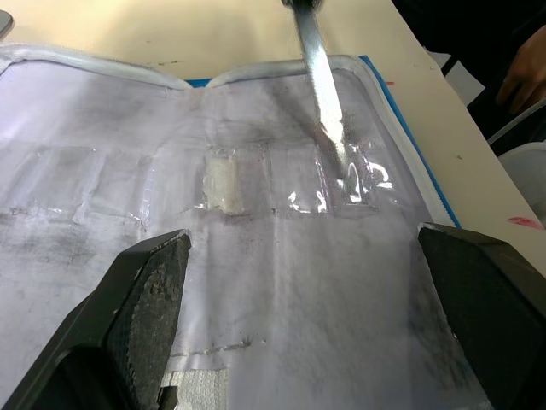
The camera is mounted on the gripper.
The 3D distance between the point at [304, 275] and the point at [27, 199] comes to nine centimetres.
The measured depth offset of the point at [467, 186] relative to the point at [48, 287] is three centimetres.
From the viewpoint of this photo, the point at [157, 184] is twelve centimetres away.
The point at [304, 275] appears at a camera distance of ten centimetres.
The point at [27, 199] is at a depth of eleven centimetres.
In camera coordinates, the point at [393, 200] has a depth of eleven centimetres.
